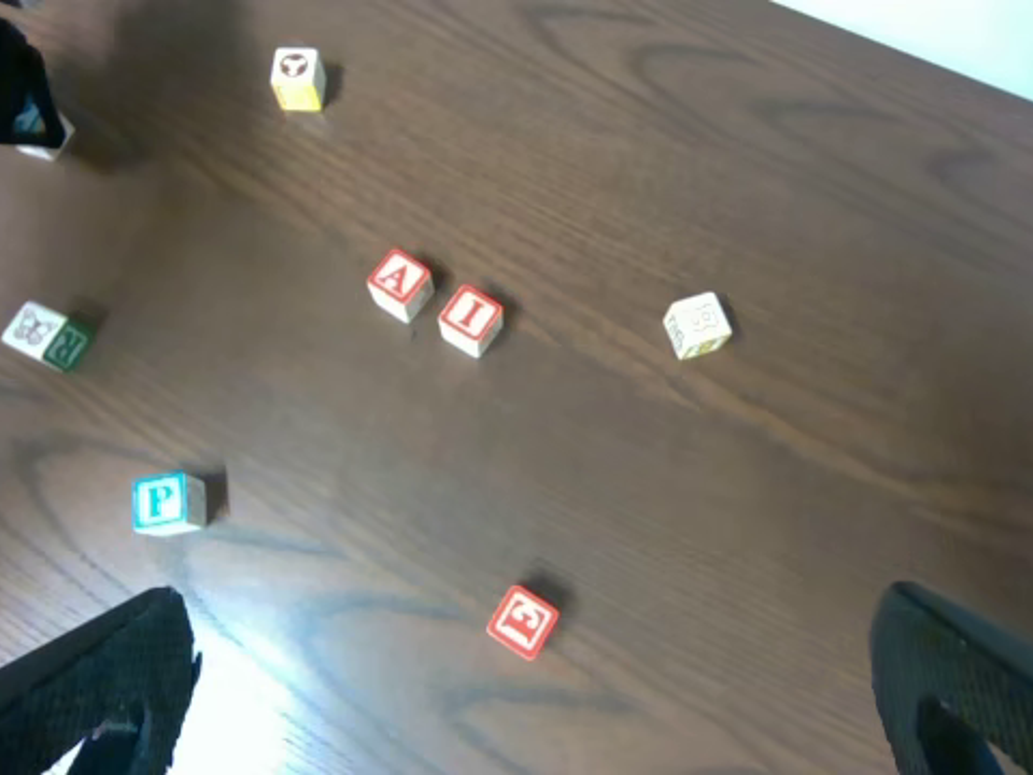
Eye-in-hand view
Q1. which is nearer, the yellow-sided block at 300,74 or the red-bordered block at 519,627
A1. the red-bordered block

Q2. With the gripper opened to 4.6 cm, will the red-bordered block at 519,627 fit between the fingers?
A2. yes

